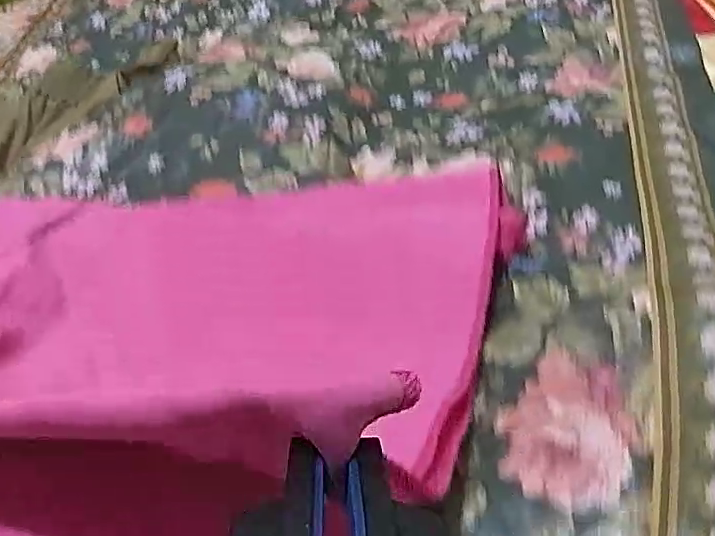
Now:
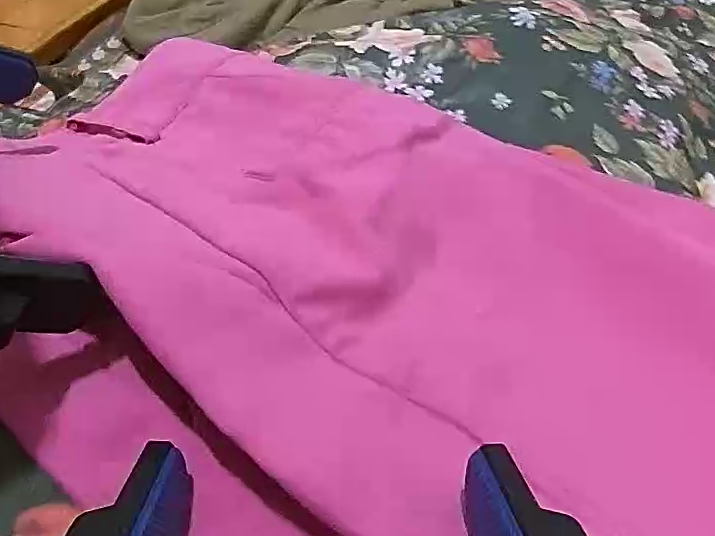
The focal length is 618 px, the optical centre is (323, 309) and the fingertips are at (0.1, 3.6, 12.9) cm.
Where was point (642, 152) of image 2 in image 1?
[285, 158]
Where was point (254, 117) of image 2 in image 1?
out of view
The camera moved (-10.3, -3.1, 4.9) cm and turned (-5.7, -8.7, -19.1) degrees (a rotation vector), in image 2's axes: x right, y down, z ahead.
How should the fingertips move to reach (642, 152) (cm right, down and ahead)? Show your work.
Match in image 1: (285, 158)
Lens distortion: too large to triangulate
Estimated depth ≈ 28.4 cm
Right of the camera ≈ 16.7 cm
Down from the camera ≈ -8.2 cm
From the fingertips = (right, down, depth) − fingertips = (16.7, -8.2, 28.4) − (0.1, 3.6, 12.9) = (16.6, -11.8, 15.5) cm
Between the fingers? no
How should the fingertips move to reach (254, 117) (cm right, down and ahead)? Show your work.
Match in image 1: out of view, so can't triangulate
Estimated depth ≈ 23.5 cm
Right of the camera ≈ -2.7 cm
Down from the camera ≈ -7.6 cm
From the fingertips = (right, down, depth) − fingertips = (-2.7, -7.6, 23.5) − (0.1, 3.6, 12.9) = (-2.8, -11.2, 10.6) cm
Between the fingers? no
